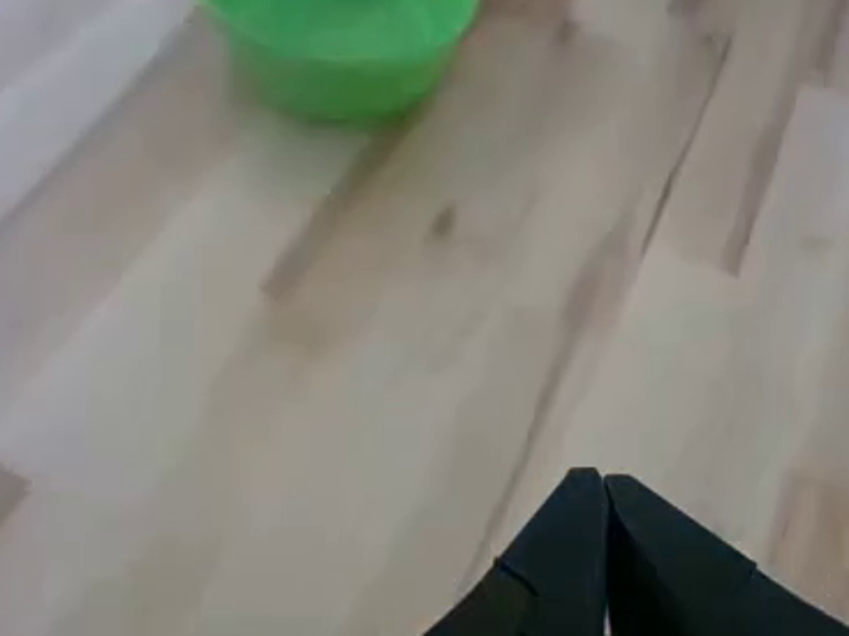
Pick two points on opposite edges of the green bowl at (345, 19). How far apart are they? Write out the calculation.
Actual size ≈ 9.5 cm
Edges: (227, 35), (461, 35)
Apparent size = 461 - 227 = 234 px
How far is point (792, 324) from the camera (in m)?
0.32
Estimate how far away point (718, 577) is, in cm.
7.3
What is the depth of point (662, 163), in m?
0.35
